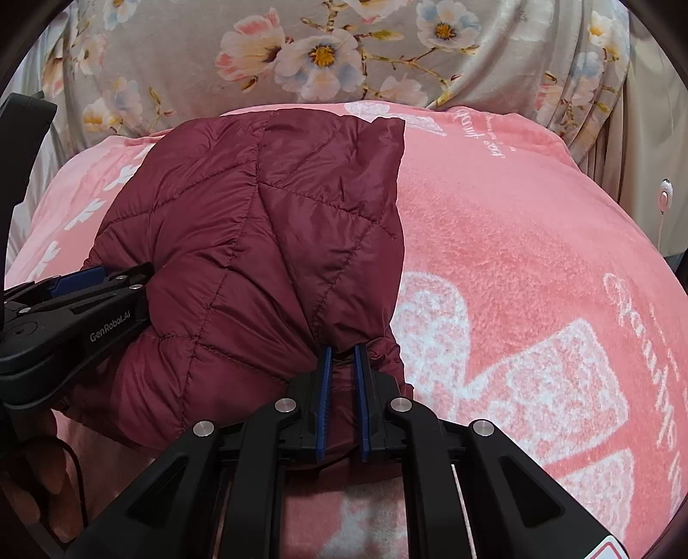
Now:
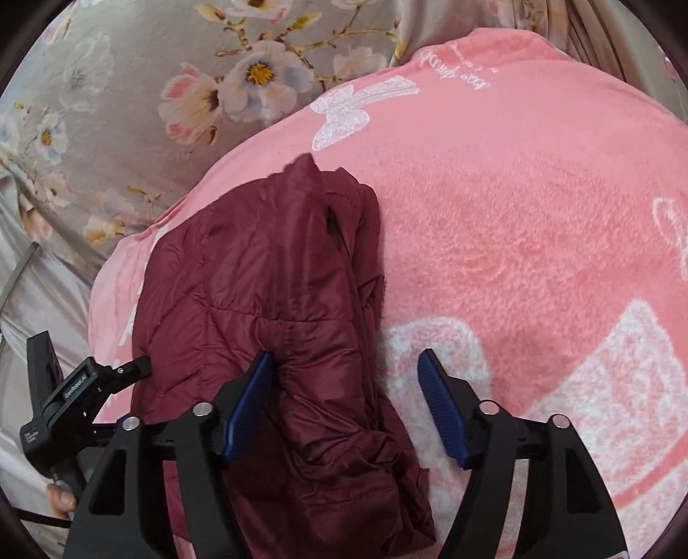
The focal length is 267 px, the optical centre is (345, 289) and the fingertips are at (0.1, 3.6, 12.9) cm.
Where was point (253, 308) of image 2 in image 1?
[316, 194]
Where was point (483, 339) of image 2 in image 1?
[468, 299]
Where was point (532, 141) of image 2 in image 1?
[524, 204]
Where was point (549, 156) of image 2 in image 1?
[534, 217]
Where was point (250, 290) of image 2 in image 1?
[315, 181]
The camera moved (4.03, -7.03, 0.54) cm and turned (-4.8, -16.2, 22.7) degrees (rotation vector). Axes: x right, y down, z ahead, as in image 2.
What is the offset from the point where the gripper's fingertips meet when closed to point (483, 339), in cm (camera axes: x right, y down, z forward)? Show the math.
In image 1: (468, 299)
Lens distortion: large, but it has little effect on this depth
Without the rotation = (468, 299) rotated by (4.8, 16.2, -22.7) degrees = (564, 201)
Parallax in y = 201 - 339 = -138 px
Pixels from centre = 201 - 289 = -88 px
Depth = (focal length * move down - pixels from centre * move ahead) / parallax = (267 * (-7.03) - (-88) * 0.54) / (-138) = (-1877.01 - (-47.52)) / (-138) = -1829.49 / (-138) = 13.3 cm
Right of the camera ≈ 7.7 cm
Down from the camera ≈ 2.8 cm
Offset = (right, down, depth) - fingertips = (7.7, 2.8, 13.3) - (0.1, 3.6, 12.9) = (7.6, -0.8, 0.4) cm
Between the fingers? no
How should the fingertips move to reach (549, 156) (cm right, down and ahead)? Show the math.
In image 1: (534, 217)
Lens distortion: too large to triangulate
Estimated depth ≈ 15.9 cm
Right of the camera ≈ 17.7 cm
Down from the camera ≈ -11.5 cm
Offset = (right, down, depth) - fingertips = (17.7, -11.5, 15.9) - (0.1, 3.6, 12.9) = (17.6, -15.1, 3.0) cm
Between the fingers? no
